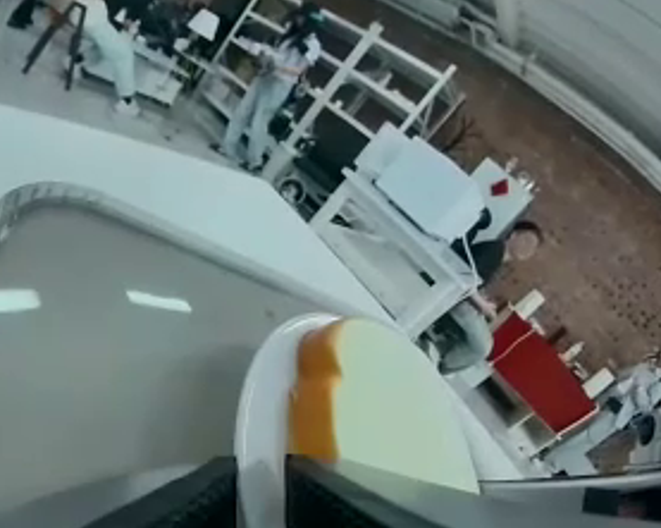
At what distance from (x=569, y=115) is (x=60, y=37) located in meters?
5.002

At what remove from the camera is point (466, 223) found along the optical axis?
1590 mm

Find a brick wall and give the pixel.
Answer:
(614, 268)

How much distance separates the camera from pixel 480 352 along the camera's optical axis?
245.2 cm

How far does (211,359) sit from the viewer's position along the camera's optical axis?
0.563 feet

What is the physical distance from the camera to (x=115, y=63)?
7.315ft

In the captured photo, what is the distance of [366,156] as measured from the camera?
1.698 meters

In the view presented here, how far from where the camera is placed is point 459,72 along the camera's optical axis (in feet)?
12.177

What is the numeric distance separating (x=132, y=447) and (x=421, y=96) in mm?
4174

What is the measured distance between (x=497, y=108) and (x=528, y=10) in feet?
3.325

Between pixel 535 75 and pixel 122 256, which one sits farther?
pixel 535 75

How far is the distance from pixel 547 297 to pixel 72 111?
14.103 ft

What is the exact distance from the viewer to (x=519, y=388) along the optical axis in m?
2.932

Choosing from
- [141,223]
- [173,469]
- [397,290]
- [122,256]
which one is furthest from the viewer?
[397,290]

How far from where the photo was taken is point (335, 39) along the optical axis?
3.941 m

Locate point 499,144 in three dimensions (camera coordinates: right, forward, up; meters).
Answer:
(1.760, 3.566, 1.214)

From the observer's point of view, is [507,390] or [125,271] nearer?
[125,271]

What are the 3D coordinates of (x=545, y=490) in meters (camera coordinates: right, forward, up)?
(0.109, 0.151, -0.108)
